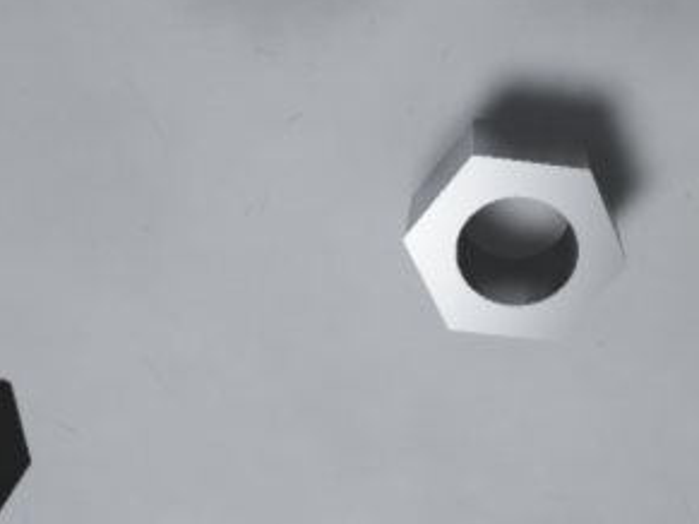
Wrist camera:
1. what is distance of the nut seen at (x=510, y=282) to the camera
Approx. 20.4 cm
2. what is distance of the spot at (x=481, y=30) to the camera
Approx. 19.0 cm
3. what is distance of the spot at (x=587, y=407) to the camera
Approx. 23.0 cm
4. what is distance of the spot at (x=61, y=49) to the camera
Approx. 20.4 cm
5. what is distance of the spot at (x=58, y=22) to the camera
Approx. 20.2 cm
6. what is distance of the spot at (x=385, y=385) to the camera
Approx. 23.4 cm
